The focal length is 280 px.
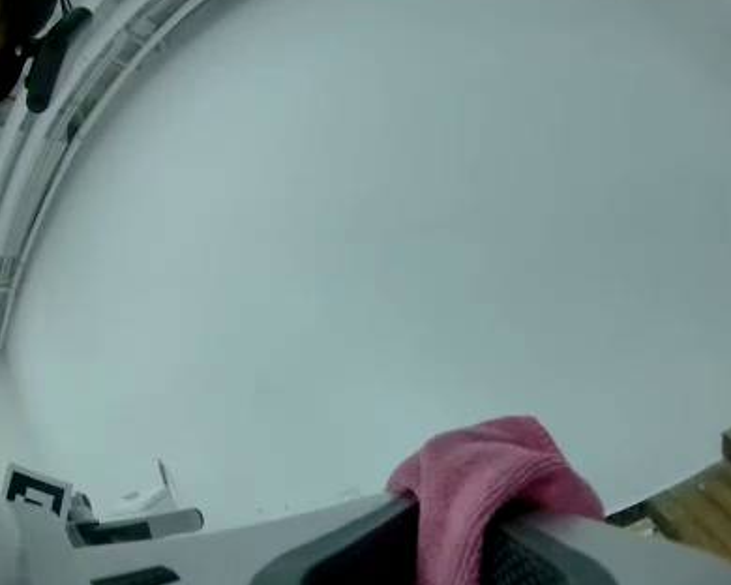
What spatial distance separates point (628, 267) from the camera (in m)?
0.538

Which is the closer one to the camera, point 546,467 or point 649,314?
point 546,467

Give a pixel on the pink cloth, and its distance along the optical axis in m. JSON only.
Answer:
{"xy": [471, 522], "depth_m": 0.060}

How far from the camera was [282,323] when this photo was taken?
2.779 feet

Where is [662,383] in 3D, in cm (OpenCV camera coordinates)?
(80.1, 20.9, 47.7)

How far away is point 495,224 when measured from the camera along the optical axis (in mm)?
659

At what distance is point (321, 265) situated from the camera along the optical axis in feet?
2.652

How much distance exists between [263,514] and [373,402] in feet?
2.284

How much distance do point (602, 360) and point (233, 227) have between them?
45.17 inches

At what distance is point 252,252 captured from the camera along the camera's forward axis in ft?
2.922

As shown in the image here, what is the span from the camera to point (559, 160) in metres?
0.612

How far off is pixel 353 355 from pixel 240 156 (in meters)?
0.743

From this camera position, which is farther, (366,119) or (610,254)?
(366,119)

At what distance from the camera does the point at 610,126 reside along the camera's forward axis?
0.566 metres

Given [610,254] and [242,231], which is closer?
[610,254]

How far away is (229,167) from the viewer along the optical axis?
3.090 ft

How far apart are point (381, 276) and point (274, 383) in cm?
46.6

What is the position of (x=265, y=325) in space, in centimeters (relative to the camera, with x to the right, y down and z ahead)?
(-30.5, 9.2, 86.9)
